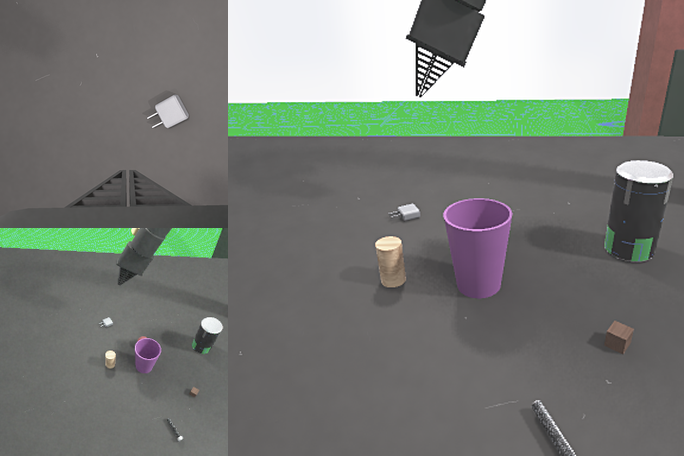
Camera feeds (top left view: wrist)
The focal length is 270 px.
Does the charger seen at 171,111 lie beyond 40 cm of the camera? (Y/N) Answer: N
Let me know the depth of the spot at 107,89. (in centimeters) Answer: 36.6
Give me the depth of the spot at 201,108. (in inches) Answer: 12.2
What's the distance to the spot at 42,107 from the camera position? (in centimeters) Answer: 42.9
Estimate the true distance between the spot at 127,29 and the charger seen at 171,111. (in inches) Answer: 4.6
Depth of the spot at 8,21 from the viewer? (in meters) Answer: 0.432
